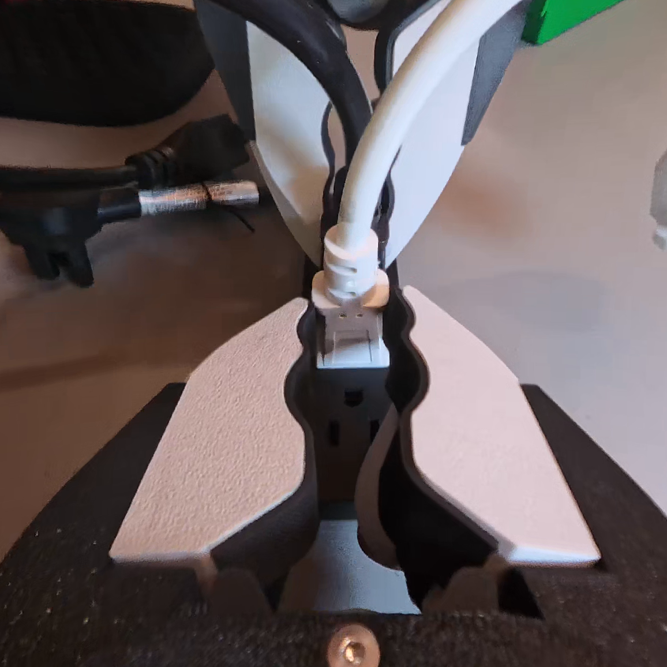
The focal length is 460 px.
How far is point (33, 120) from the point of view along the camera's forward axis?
11.71 inches

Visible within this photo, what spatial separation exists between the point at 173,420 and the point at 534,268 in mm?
183

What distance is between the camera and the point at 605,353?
187mm

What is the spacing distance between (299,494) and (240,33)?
122 millimetres

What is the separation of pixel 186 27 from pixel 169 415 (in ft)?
1.067

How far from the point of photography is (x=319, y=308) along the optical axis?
0.438 ft

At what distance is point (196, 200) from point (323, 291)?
0.121 m

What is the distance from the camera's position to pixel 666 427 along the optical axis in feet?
0.556

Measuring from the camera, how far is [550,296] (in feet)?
0.668

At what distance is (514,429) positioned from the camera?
0.079 metres

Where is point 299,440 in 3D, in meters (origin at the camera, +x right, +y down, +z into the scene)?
(-0.005, 0.018, 0.080)

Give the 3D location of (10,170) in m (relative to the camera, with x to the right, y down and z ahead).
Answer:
(-0.116, -0.059, 0.174)

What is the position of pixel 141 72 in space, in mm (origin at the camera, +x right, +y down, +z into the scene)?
(-116, -159, 285)

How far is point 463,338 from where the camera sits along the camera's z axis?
0.338 ft

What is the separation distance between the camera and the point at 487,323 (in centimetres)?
19.8

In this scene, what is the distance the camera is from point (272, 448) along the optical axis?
0.078 meters
